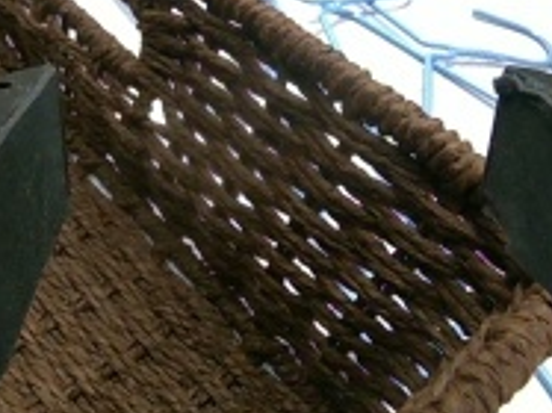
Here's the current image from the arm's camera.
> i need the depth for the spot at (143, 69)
21.6 centimetres
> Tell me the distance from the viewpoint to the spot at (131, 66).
22.1 centimetres
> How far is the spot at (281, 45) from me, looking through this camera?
16.7 centimetres
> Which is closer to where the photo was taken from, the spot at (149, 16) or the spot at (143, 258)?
the spot at (149, 16)
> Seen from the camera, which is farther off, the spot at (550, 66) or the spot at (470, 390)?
the spot at (550, 66)
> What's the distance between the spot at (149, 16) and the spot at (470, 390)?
15.2 centimetres
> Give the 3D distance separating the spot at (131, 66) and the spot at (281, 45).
7.6 centimetres
